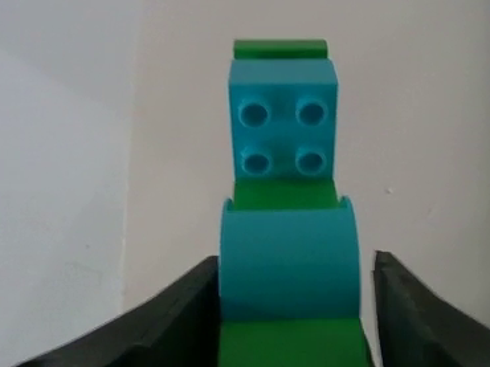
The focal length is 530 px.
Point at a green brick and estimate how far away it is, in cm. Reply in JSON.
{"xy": [303, 355], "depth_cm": 11.1}
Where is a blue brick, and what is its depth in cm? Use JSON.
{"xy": [282, 101], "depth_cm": 13.0}
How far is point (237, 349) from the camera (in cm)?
11.1
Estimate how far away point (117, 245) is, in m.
0.805
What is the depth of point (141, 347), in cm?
8.2
